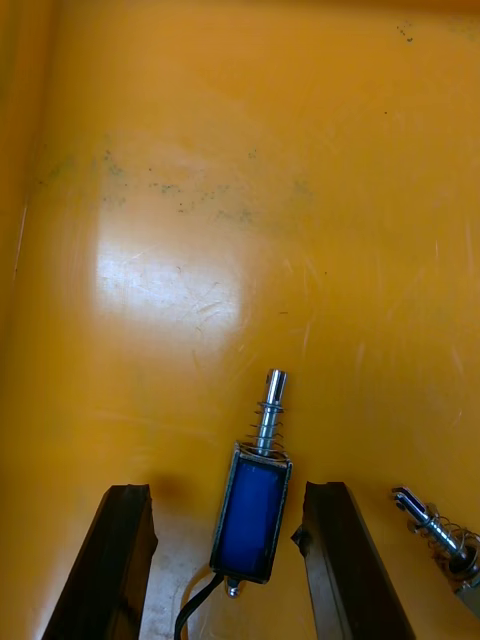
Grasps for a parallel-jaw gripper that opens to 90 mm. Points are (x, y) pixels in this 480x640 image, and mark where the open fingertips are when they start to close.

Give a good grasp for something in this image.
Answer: [[188, 457], [325, 490]]

